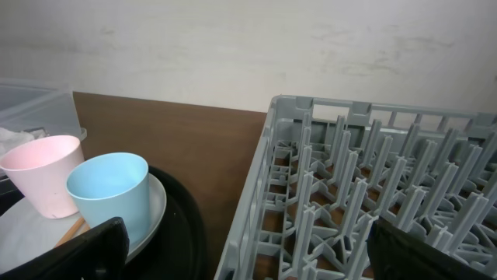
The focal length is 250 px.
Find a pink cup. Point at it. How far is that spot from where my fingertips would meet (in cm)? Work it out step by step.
Where the fingertips would meet: pixel (245, 232), depth ≈ 9.5 cm
Pink cup: pixel (43, 175), depth ≈ 26.9 cm
Ahead = object depth - fingertip depth = 26.9 - 9.5 = 17.4 cm
Right of the fingertips ≈ -21.9 cm
Down from the fingertips ≈ 0.4 cm
Distance = sqrt(ahead^2 + right^2 + down^2) = sqrt(17.4^2 + (-21.9)^2 + 0.4^2) = 28.0 cm
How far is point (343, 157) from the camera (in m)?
0.368
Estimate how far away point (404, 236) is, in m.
0.077
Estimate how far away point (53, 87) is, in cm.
47.4
